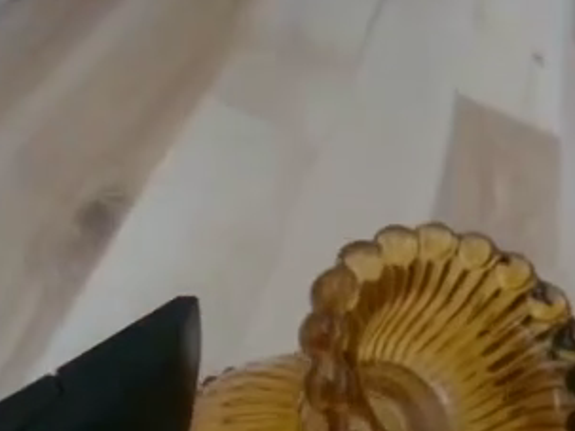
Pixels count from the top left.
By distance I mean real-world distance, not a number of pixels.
Going straight from the spot at (448,310) to the spot at (232,405) covers 4 cm.
The holder at pixel (418,407) appears at a camera distance of 9 cm.
Compared with the spot at (232,405), the spot at (384,23) is farther from the lens by 21 cm.
